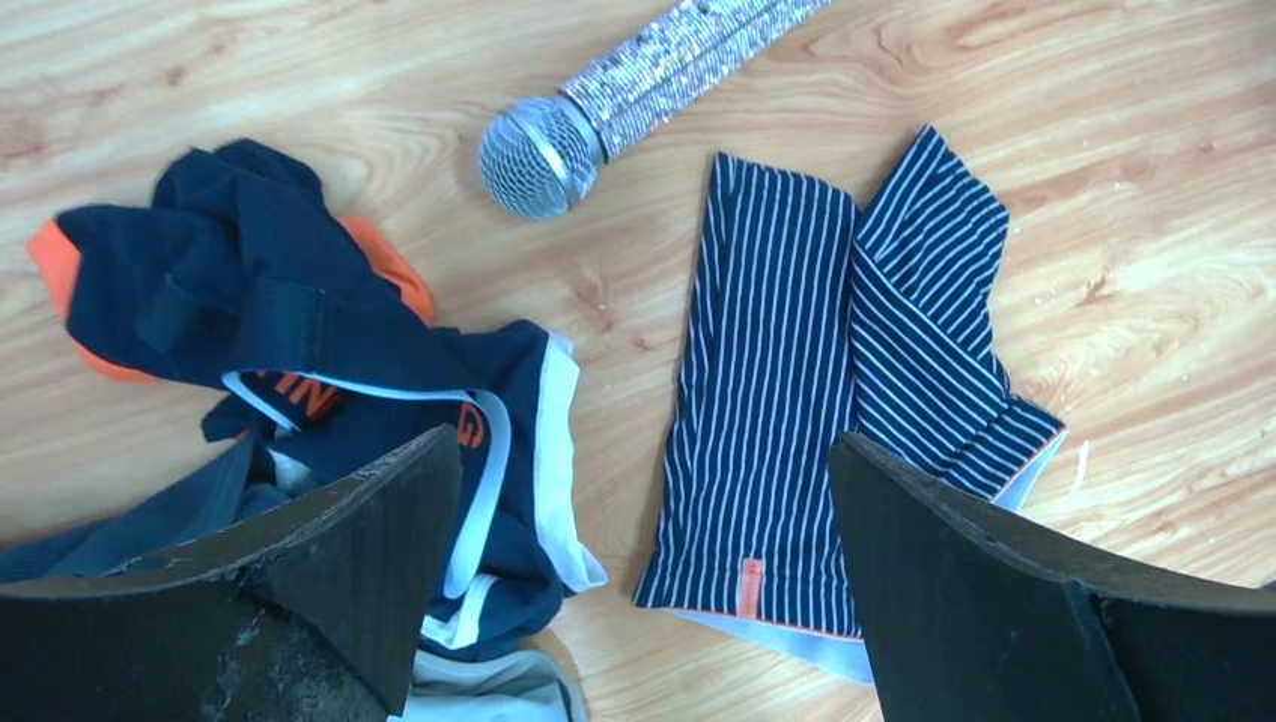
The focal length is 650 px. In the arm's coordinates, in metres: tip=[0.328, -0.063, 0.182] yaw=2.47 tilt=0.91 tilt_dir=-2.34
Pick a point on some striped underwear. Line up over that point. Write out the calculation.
Striped underwear: pixel (843, 378)
Spot straight below the gripper: (598, 406)
Error right in the image ≈ 0.121 m
Error up in the image ≈ 0.016 m
Image right, in the arm's axes = (cos(yaw), sin(yaw)) = (cos(2.47), sin(2.47)) = (-0.783, 0.622)
Image up, in the arm's axes = (-sin(yaw), cos(yaw)) = (-0.622, -0.783)
Move = error right · image right + error up · image up = 0.121 · (-0.783, 0.622) + 0.016 · (-0.622, -0.783) = (-0.105, 0.063) m
Goal = tip + move = (0.328, -0.063) + (-0.105, 0.063) = (0.223, 0.000) m
Distance to move = √((-0.105)² + 0.063²) = 0.122 m
Already lined up (within 0.02 m)? 0.122 ≥ 0.02, so no
